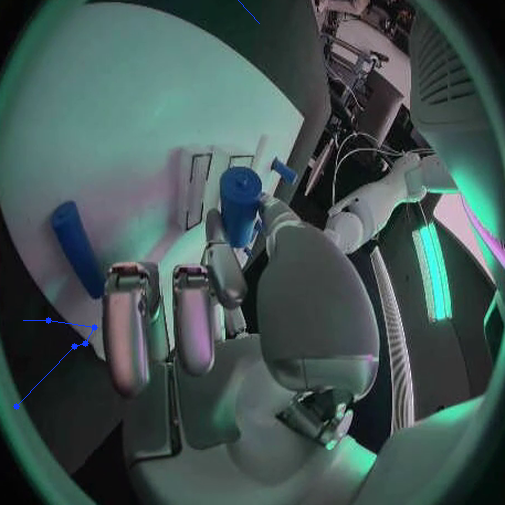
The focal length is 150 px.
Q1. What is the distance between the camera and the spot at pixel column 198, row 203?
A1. 121 mm.

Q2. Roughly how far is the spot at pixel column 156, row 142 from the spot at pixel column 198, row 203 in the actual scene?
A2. I'd say 56 mm.

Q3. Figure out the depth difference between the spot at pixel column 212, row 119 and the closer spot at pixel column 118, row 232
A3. Around 23 mm deeper.

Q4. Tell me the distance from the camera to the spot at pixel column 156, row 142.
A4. Roughly 70 mm from the viewpoint.

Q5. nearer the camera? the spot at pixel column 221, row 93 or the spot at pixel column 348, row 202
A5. I'd say the spot at pixel column 221, row 93.

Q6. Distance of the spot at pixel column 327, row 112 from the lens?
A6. 423 mm from the camera.

